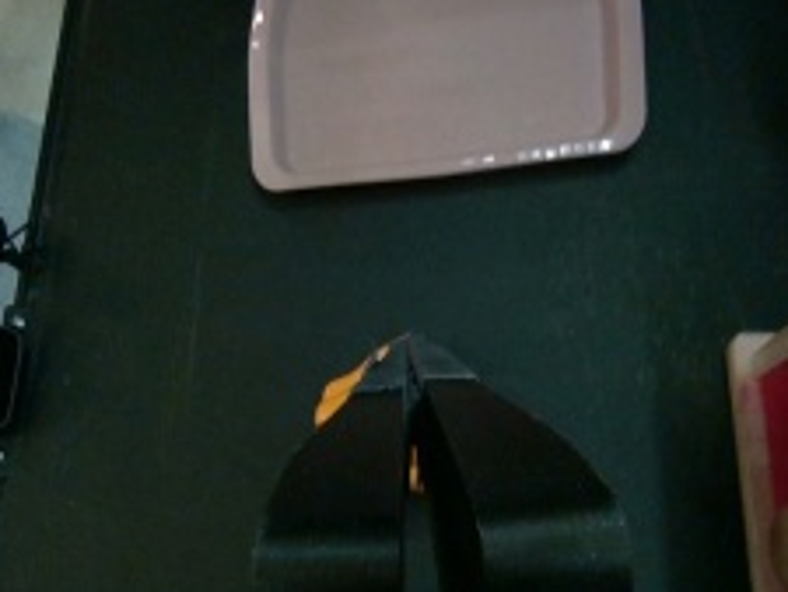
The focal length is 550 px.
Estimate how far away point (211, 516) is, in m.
0.279
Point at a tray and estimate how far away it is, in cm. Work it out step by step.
Location: (443, 40)
Endpoints: (251, 57), (639, 2)
Size in the image = √((639 - 251)² + (57 - 2)²) = 392 px
Real size ≈ 24.0 cm
Distance from the camera = focal length · real size / size in the image = 550 · 24.0 / 392 = 33.7 cm
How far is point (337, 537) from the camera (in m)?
0.073
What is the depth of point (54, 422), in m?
0.306
